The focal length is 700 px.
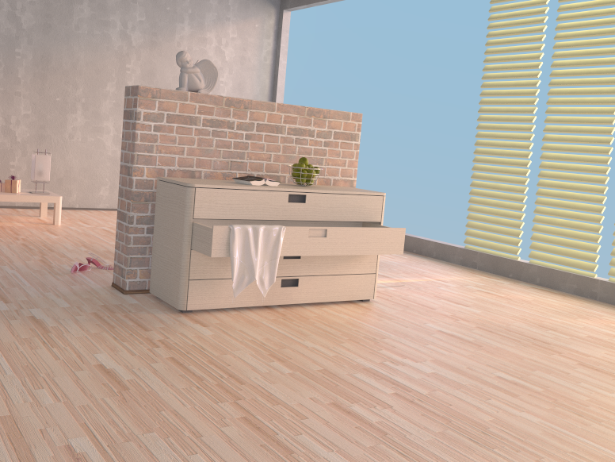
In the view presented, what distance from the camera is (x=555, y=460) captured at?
79.8 inches

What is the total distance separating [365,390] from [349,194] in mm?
1463

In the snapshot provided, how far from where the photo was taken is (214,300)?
3.38 metres

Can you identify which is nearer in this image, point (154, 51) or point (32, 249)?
point (32, 249)

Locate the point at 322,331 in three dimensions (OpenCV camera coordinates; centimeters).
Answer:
(7, 46, 322)

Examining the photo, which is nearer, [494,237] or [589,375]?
[589,375]

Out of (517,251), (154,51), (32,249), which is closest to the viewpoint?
(32,249)

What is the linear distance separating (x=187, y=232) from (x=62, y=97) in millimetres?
4185

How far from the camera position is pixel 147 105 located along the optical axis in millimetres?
3521

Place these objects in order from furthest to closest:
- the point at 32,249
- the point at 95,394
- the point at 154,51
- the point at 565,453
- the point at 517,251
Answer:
1. the point at 154,51
2. the point at 517,251
3. the point at 32,249
4. the point at 95,394
5. the point at 565,453

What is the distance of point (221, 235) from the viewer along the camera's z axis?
10.2ft

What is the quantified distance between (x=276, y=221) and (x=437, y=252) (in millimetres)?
2475

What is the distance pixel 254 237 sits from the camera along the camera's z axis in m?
3.19

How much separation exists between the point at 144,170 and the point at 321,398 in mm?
1722

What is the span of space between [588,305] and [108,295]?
2885mm

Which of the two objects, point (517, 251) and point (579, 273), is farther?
point (517, 251)

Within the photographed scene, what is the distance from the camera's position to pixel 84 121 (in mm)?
6940

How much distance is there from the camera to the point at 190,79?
3.69 m

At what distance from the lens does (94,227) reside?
232 inches

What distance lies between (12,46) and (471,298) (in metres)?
4.81

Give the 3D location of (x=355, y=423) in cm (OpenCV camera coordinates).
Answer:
(15, 59, 217)

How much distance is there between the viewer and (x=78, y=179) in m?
7.00

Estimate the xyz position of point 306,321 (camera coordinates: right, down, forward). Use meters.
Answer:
(-0.01, 0.43, 3.37)
